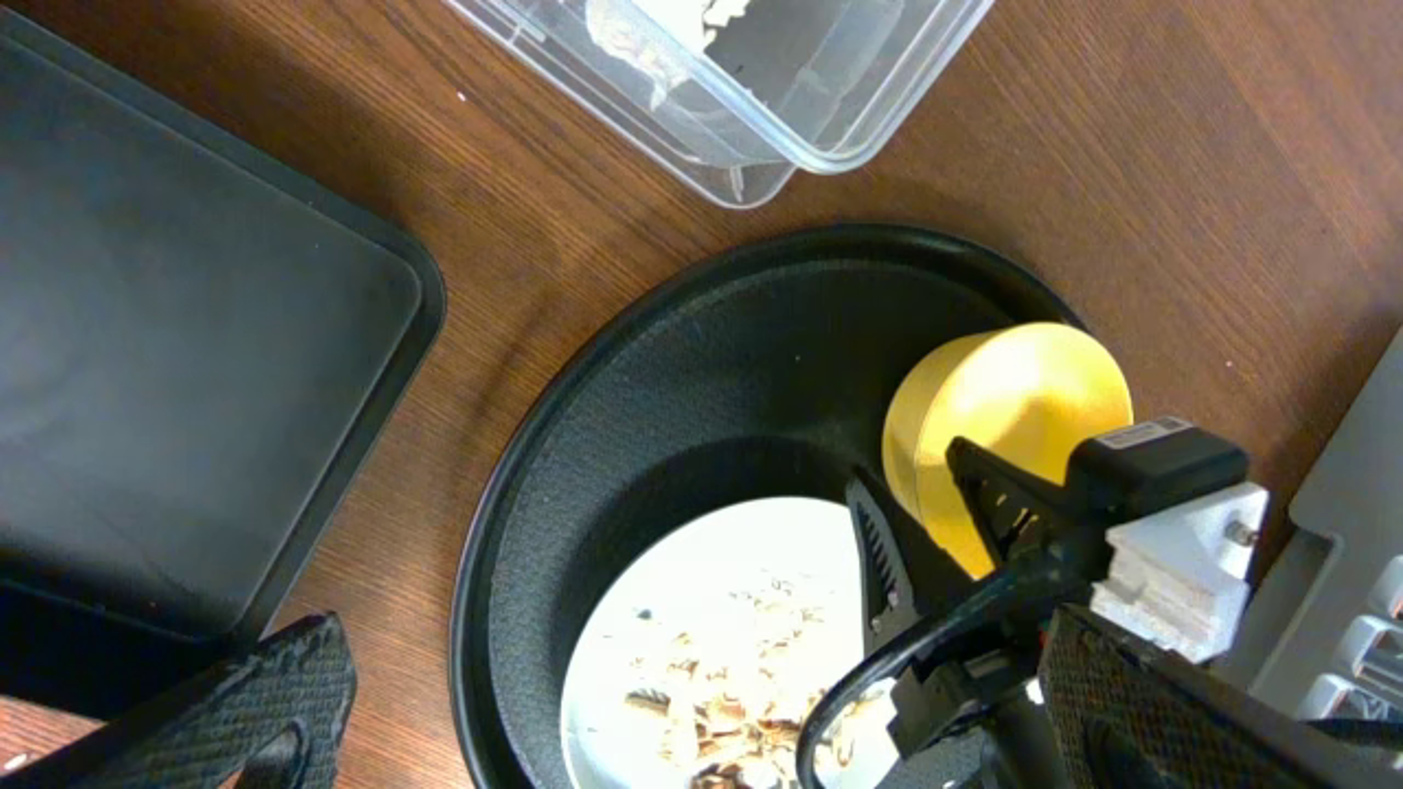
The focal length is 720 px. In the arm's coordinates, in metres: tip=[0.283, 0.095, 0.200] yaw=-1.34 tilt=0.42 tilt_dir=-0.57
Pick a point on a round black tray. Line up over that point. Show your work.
Round black tray: pixel (713, 408)
Going straight down, the gripper lands at: (545, 397)
Offset right in the image ≈ 0.074 m
Offset up in the image ≈ -0.009 m
Image right, in the arm's axes = (cos(yaw), sin(yaw)) = (cos(-1.34), sin(-1.34)) = (0.229, -0.973)
Image up, in the arm's axes = (-sin(yaw), cos(yaw)) = (0.973, 0.229)
Move = offset right × image right + offset up × image up = 0.074 × (0.229, -0.973) + (-0.009) × (0.973, 0.229) = (0.008, -0.074) m
New position = tip + move = (0.283, 0.095) + (0.008, -0.074) = (0.291, 0.021) m
Distance to move = √(0.008² + (-0.074)²) = 0.074 m
Lined up already (within 0.02 m)? 0.074 ≥ 0.02, so no
